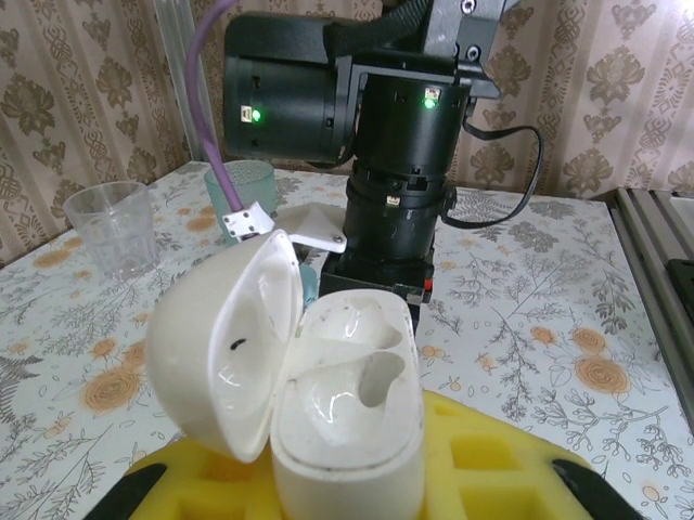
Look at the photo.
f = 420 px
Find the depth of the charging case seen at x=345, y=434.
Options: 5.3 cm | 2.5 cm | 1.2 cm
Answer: 5.3 cm
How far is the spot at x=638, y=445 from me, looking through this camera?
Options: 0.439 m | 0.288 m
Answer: 0.288 m
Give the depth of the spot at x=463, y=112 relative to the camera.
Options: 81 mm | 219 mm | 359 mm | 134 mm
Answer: 219 mm
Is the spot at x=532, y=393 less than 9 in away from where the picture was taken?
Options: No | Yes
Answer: No
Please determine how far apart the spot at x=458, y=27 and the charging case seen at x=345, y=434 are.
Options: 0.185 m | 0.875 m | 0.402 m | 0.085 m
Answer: 0.185 m
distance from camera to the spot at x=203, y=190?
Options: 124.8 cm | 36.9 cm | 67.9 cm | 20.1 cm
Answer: 67.9 cm
